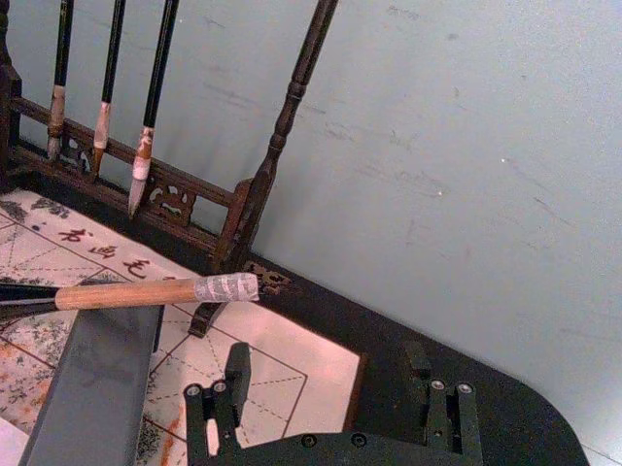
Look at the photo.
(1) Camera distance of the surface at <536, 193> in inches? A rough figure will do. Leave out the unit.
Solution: 14
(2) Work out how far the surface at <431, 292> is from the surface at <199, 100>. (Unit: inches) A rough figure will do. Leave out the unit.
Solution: 13
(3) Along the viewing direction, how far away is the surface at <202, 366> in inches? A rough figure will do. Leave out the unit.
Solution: 11
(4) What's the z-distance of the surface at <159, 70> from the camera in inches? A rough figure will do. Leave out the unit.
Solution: 11
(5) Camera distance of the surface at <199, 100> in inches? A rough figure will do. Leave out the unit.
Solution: 16
